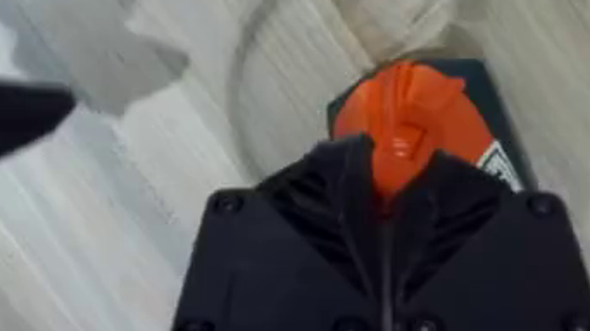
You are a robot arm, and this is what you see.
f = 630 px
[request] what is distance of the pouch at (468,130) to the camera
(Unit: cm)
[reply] around 20.6 cm
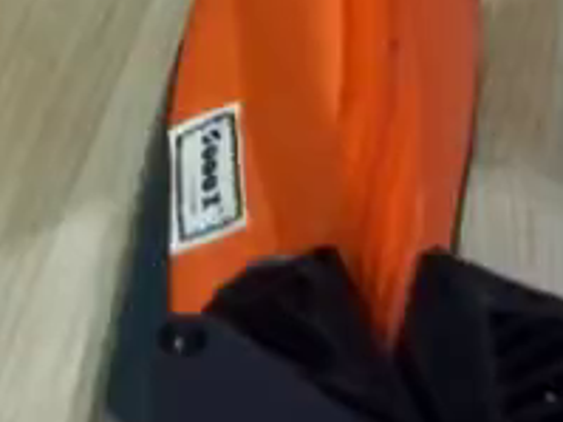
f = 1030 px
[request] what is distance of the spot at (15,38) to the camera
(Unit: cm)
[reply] around 32.4 cm
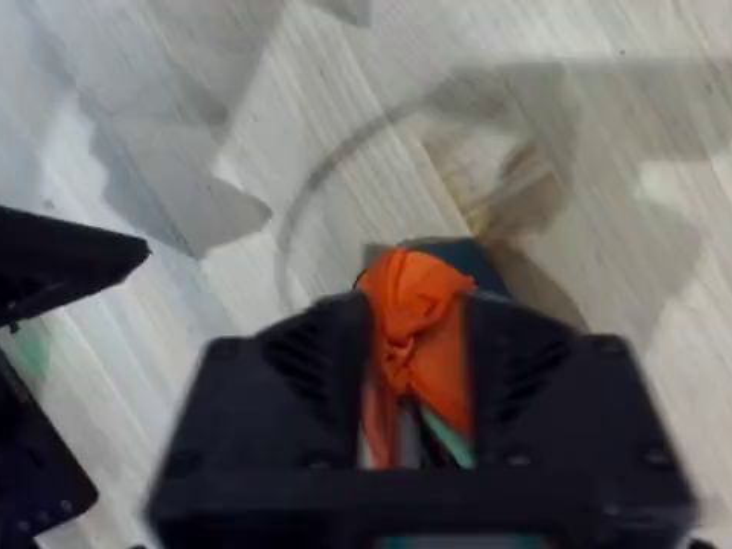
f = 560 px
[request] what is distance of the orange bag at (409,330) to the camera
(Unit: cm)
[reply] around 21.1 cm
